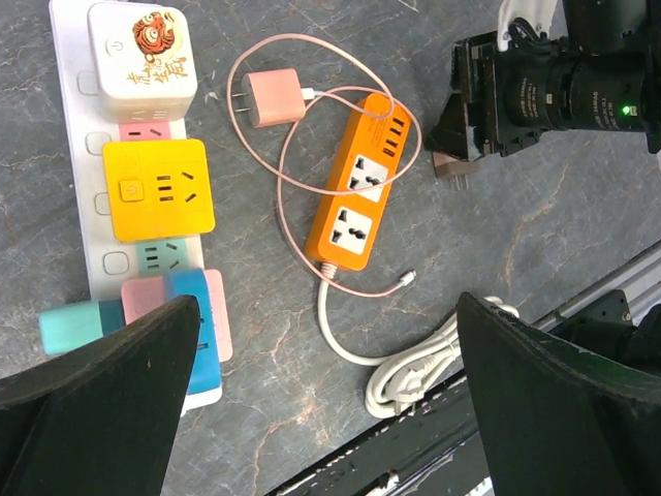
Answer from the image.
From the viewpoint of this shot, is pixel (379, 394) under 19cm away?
No.
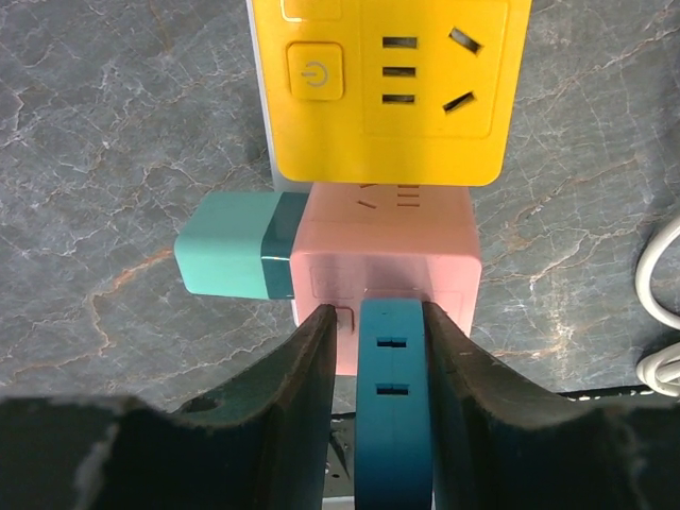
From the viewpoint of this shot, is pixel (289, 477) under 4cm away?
No.
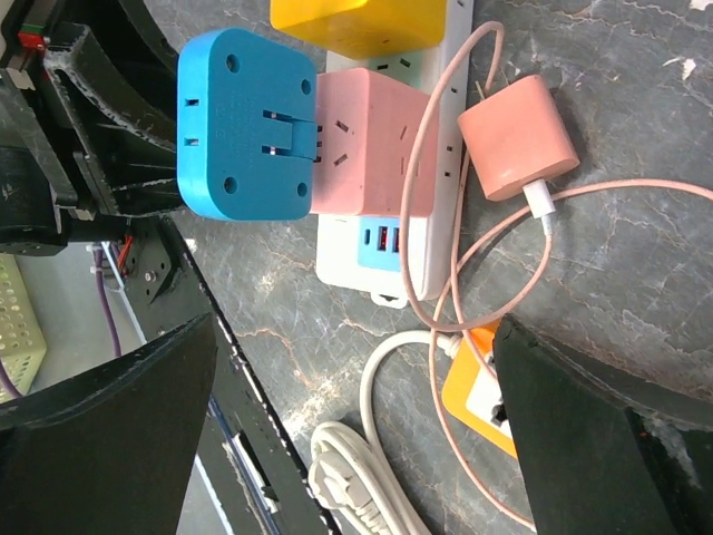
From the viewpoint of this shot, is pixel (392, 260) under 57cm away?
Yes.
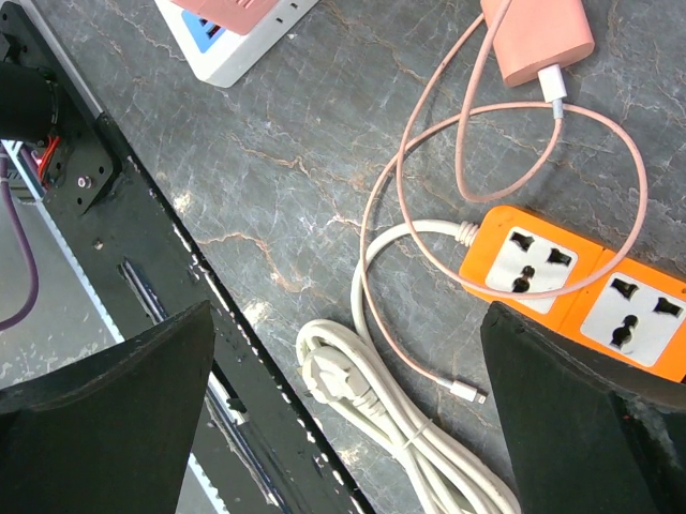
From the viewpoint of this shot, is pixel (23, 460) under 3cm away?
No.
